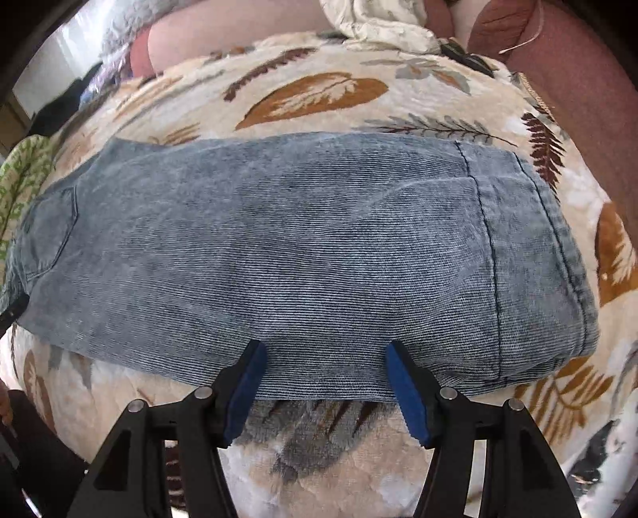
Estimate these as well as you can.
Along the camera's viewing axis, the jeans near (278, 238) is 126 millimeters out.
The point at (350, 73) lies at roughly 226 millimeters from the camera.
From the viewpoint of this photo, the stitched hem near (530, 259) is 100 millimeters away.
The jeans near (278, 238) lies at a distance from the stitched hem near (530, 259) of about 142 millimeters.
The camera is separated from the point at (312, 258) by 121 millimeters.
